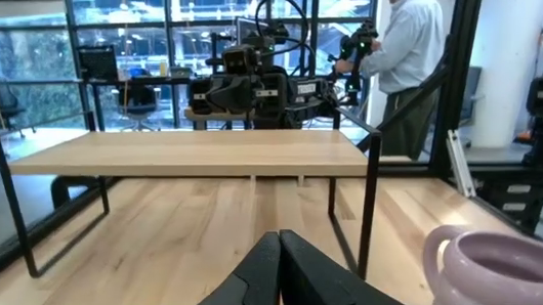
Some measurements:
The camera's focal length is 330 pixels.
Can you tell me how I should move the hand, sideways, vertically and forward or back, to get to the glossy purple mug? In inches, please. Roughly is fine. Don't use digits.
Seven inches to the right, three inches down, three inches forward

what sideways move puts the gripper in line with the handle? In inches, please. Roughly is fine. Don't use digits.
Seven inches to the right

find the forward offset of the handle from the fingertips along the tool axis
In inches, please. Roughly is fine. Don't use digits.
Seven inches

